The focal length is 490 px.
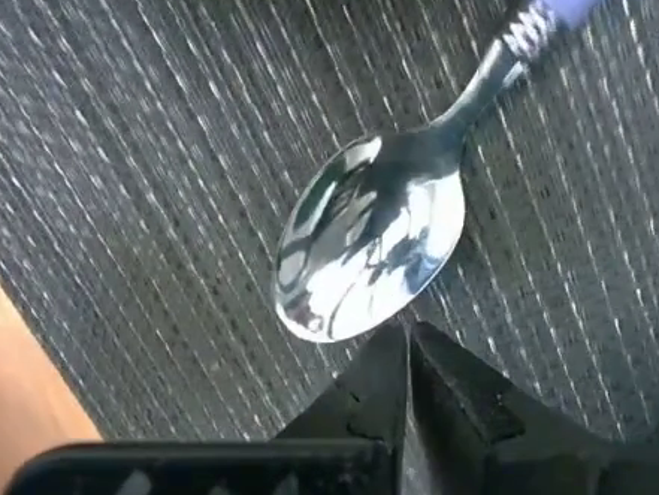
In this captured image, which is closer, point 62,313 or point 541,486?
point 541,486

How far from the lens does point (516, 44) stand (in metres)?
0.097

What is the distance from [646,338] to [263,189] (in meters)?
0.099

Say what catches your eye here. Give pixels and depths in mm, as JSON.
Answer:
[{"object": "metal spoon", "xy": [366, 260], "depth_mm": 105}]

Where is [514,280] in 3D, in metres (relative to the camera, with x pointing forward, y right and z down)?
(0.112, 0.044, 0.008)

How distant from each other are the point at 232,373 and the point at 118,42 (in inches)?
3.53

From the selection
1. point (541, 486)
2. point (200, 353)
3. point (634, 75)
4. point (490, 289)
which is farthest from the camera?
point (200, 353)

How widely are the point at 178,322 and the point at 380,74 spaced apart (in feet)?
0.283

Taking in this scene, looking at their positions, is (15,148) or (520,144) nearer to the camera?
(520,144)

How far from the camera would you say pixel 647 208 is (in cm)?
10.0

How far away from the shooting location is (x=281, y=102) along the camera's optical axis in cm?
11.3

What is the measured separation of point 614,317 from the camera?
10.9 cm

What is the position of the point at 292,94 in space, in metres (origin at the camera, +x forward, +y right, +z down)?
(0.112, -0.008, -0.035)

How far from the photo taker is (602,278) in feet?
0.352

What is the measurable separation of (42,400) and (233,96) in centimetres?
12.0

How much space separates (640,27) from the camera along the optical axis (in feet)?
0.298

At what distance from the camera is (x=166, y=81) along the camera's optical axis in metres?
0.118

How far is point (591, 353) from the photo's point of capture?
11.3 cm
